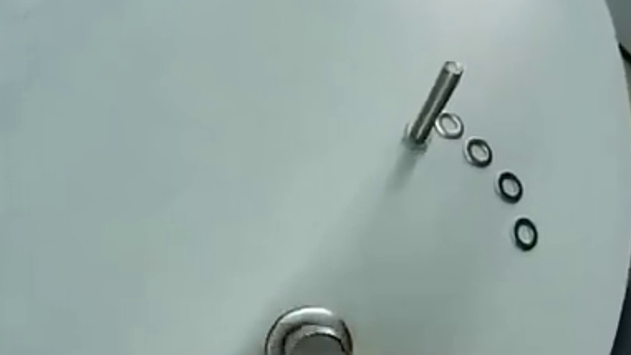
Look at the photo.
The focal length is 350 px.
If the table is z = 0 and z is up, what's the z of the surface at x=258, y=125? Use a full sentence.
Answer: Measured up from the table, the surface at x=258, y=125 is at 0 millimetres.
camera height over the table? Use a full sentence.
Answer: The camera is 166 millimetres above the table.
